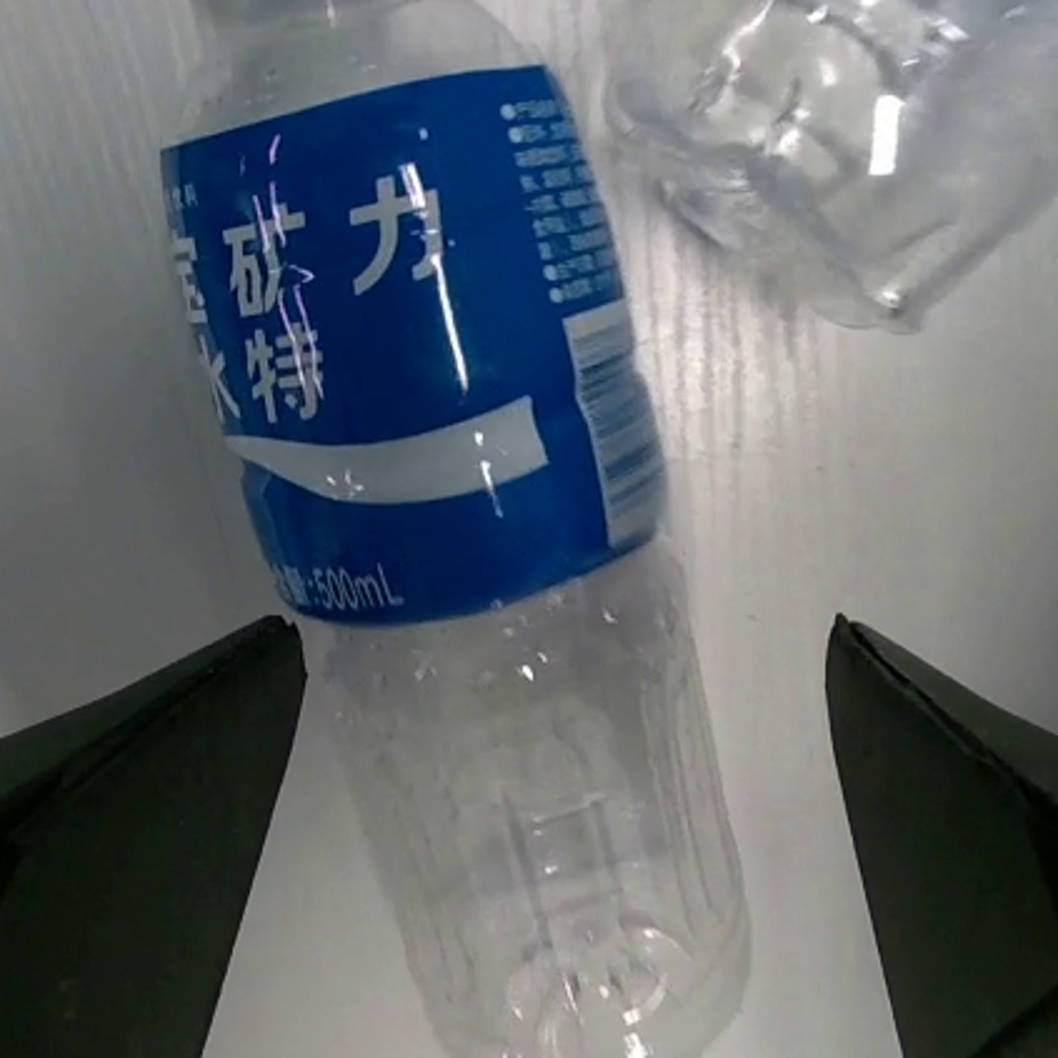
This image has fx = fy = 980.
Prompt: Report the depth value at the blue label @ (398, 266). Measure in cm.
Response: It's about 12 cm away.

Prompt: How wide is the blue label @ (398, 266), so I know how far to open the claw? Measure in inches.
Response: Approximately 2 in.

